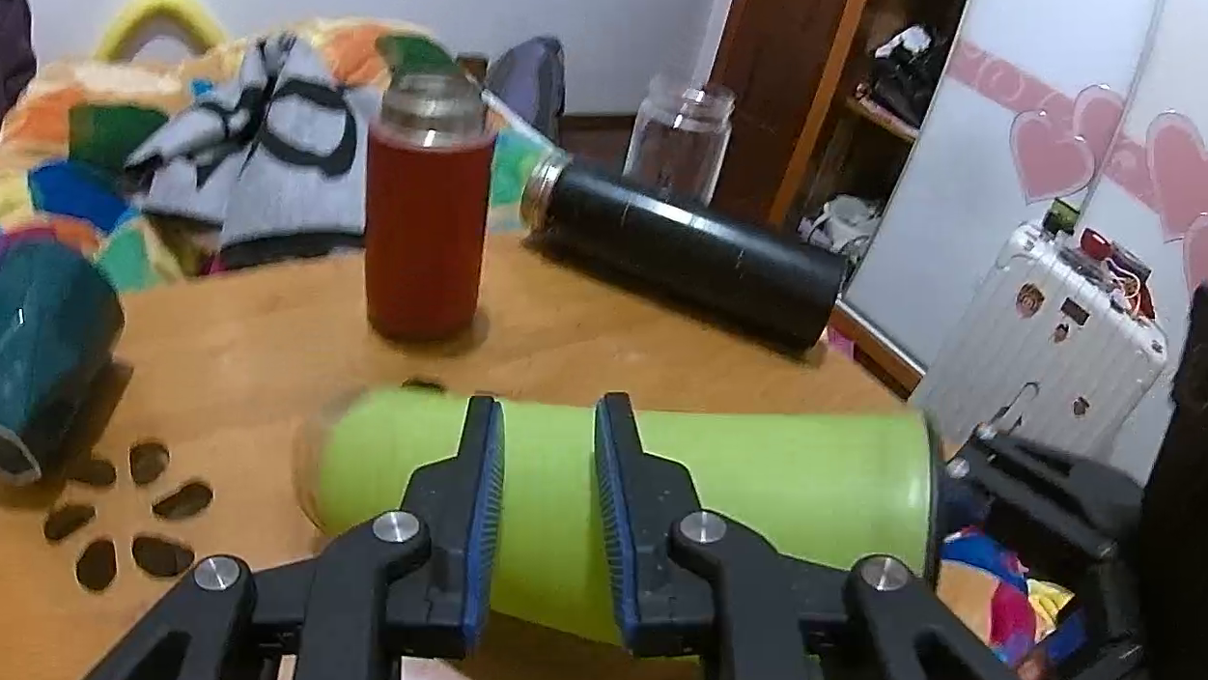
the red bottle at (x=421, y=239) end-to-end length (cm) ... 13.6
the green cup at (x=745, y=481)/the long black bottle at (x=688, y=259) closer to camera ... green cup
the red bottle at (x=421, y=239) width estimate (cm) ... 5.7
front-most of the white suitcase at (x=1045, y=336), the wooden table at (x=242, y=375) ... wooden table
the red bottle at (x=421, y=239) camera depth (cm) ... 26.8
